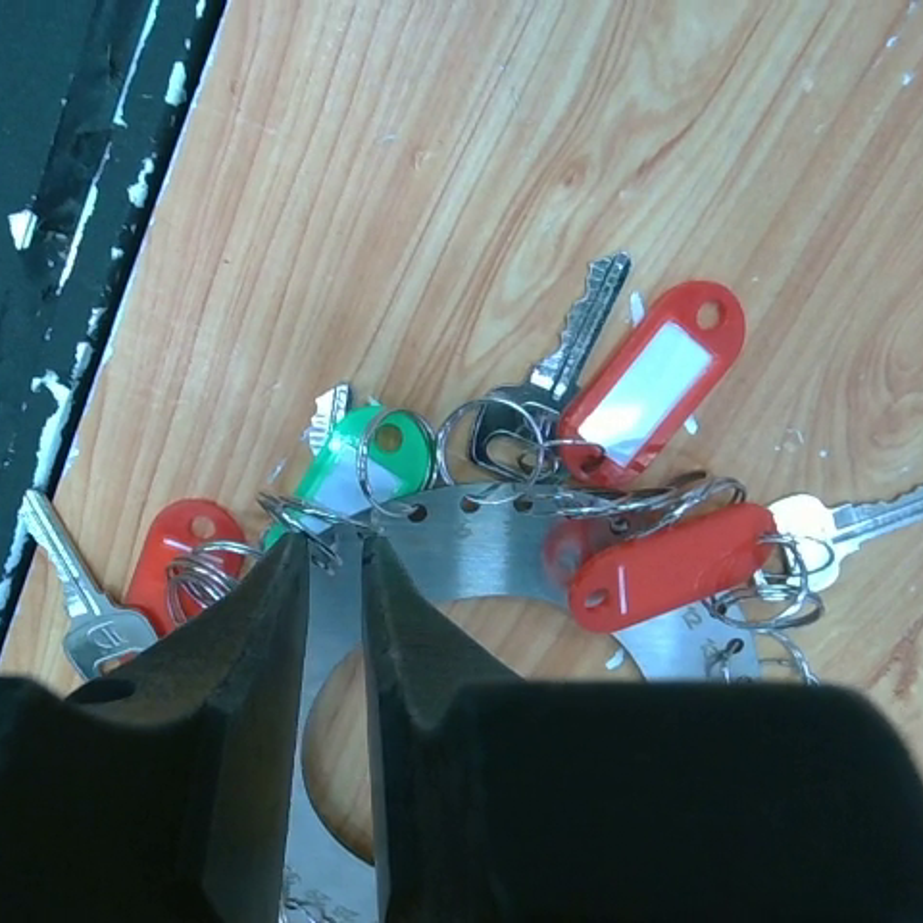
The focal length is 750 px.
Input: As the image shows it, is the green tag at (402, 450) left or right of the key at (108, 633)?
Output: right
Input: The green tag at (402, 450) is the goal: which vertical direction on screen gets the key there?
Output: up
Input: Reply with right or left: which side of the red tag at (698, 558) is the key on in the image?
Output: left
